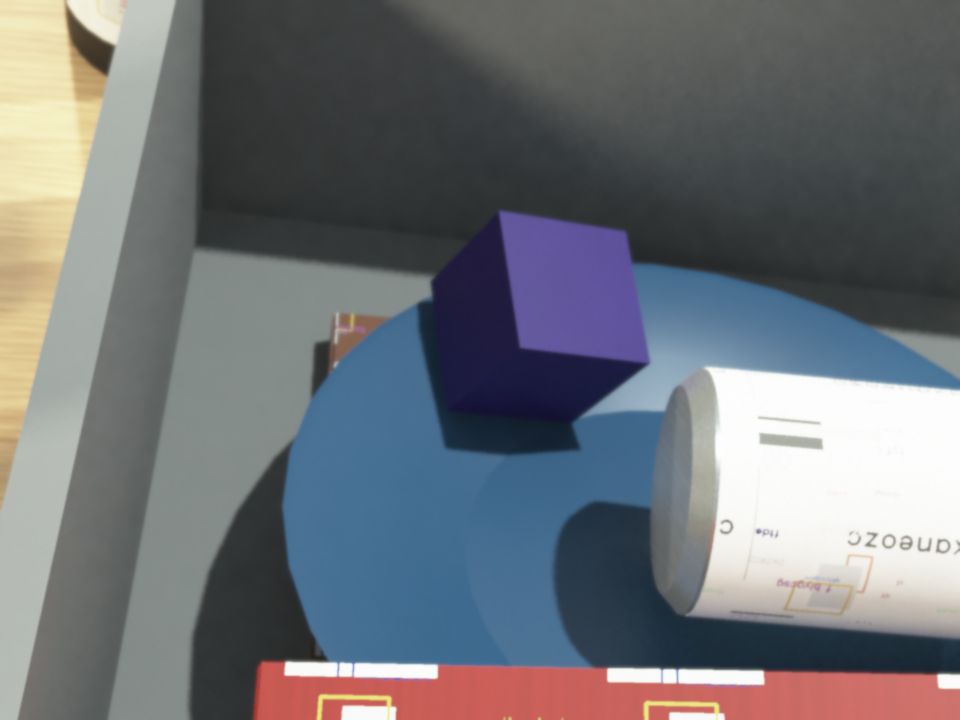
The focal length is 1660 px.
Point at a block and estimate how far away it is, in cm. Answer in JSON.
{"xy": [537, 319], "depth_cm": 37.9}
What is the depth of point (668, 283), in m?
0.447
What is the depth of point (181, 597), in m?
0.395
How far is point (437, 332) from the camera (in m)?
0.409
